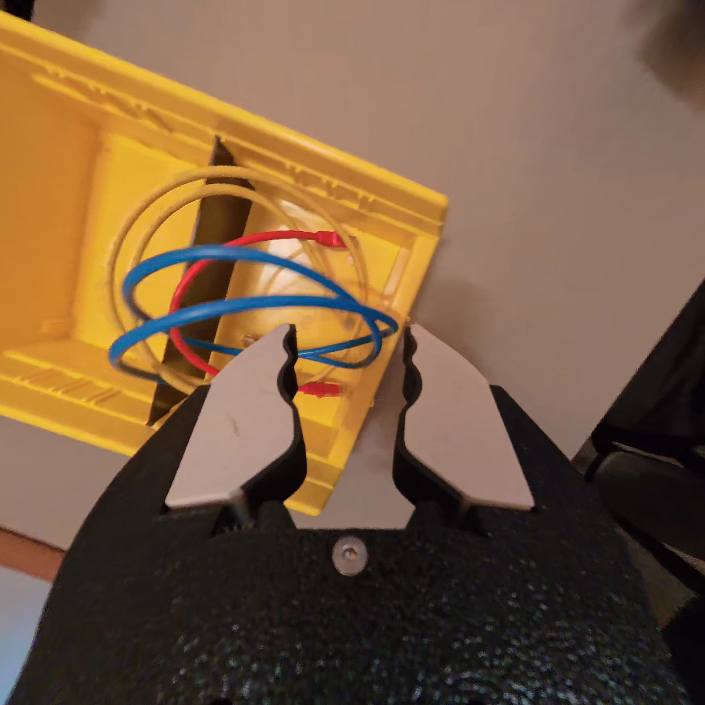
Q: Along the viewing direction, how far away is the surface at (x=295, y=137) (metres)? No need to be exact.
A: 0.15
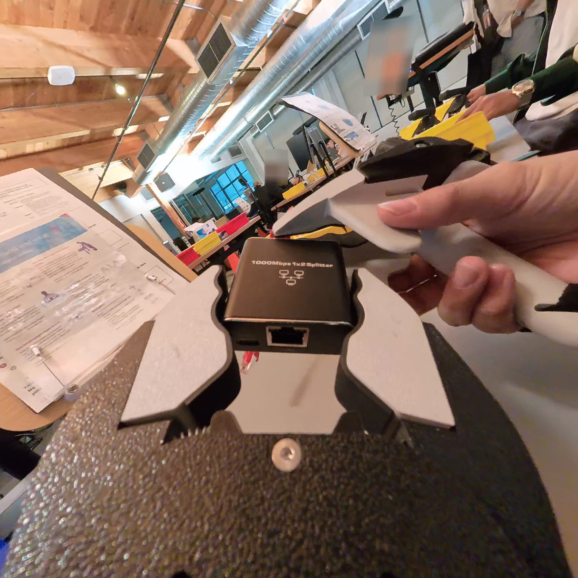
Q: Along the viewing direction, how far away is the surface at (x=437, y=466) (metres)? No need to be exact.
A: 0.05
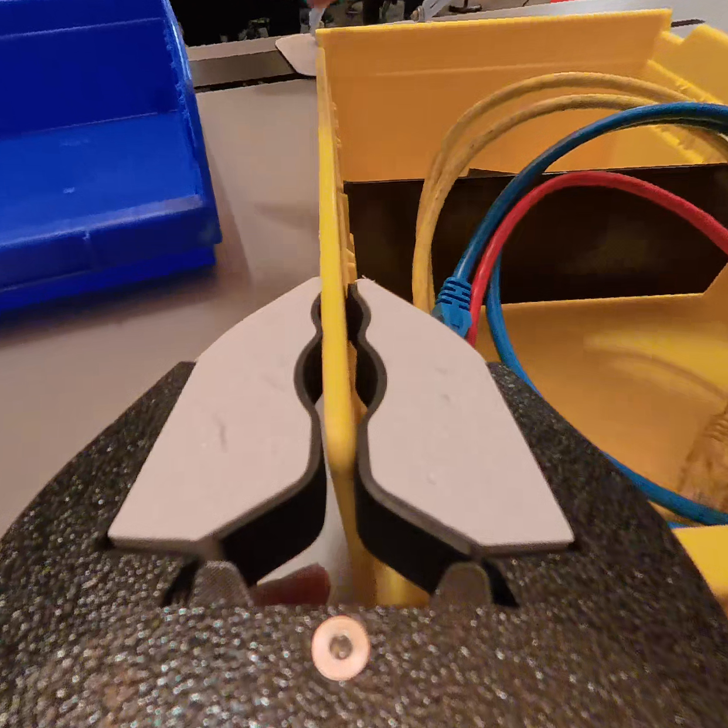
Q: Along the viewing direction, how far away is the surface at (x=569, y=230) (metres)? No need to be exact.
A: 0.22
